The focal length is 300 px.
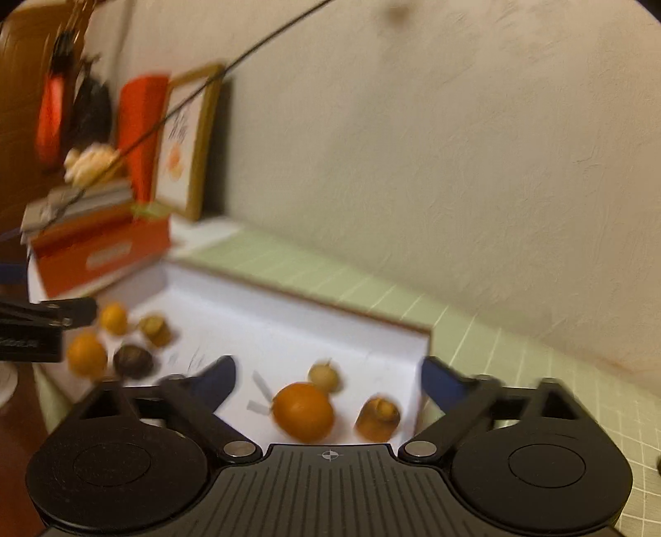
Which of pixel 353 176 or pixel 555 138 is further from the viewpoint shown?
pixel 353 176

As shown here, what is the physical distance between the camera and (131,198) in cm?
69.2

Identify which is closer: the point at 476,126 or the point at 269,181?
the point at 476,126

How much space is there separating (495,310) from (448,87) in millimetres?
301

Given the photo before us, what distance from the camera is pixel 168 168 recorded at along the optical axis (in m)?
0.619

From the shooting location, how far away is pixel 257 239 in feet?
1.691

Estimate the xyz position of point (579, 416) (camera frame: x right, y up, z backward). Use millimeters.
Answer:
(69, -36, -60)

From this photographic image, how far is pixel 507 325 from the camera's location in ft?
1.228

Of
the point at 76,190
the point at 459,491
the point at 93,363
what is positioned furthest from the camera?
the point at 76,190

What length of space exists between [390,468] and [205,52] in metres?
0.810

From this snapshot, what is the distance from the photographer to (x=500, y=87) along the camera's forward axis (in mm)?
275

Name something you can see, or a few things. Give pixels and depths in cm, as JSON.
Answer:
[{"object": "brownish fruit", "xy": [378, 417], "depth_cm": 19.7}, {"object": "box", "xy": [289, 314], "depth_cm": 30.9}, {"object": "small pale fruit", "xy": [324, 377], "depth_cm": 23.6}]

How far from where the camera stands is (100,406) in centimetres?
6.6

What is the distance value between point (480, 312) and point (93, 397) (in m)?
0.427

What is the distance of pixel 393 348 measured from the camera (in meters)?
0.280

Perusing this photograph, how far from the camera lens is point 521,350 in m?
0.311

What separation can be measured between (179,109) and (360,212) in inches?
11.85

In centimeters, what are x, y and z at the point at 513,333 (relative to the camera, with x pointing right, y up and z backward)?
(22.7, -5.9, -33.7)
